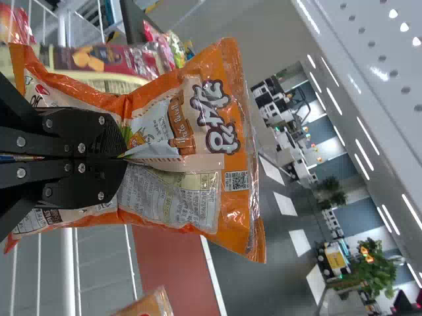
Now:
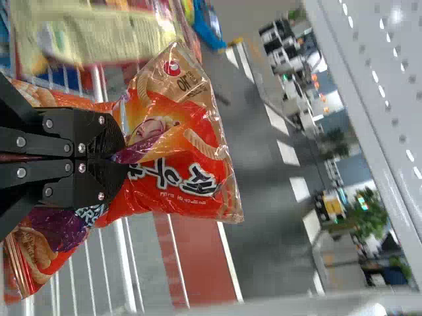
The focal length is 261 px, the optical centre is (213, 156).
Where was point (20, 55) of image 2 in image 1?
out of view
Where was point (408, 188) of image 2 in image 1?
out of view
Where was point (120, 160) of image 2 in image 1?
moved
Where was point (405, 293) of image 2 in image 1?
out of view
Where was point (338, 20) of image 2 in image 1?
[385, 86]
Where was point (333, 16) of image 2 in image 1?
[377, 81]
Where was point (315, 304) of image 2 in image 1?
out of view
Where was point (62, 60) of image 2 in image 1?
hidden
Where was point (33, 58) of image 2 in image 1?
out of view
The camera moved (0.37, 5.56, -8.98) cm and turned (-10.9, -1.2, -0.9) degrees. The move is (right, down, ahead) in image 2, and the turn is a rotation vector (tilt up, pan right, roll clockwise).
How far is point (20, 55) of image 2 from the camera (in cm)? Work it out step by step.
Same point in image 1: out of view, so can't triangulate
Estimated depth ≈ 33.3 cm
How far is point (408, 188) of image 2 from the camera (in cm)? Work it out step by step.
Same point in image 1: out of view, so can't triangulate
Estimated depth ≈ 22.4 cm
